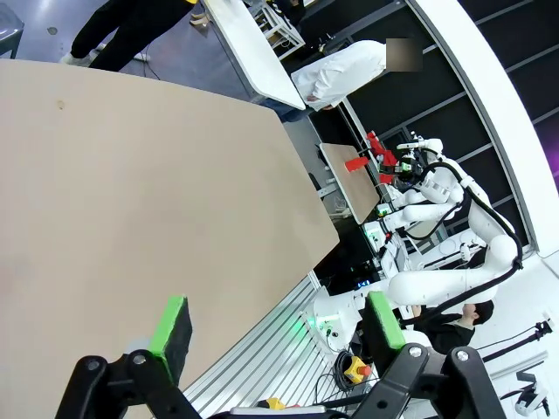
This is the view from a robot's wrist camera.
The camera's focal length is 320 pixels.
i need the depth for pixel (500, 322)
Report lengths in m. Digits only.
2.40
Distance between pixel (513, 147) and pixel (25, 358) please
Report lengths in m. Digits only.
4.05
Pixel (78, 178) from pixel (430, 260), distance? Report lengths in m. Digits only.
3.44
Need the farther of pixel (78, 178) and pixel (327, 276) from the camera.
pixel (327, 276)
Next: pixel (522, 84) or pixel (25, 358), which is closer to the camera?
pixel (25, 358)
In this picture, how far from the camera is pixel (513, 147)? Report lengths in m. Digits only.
2.86
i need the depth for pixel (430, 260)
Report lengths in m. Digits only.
3.18
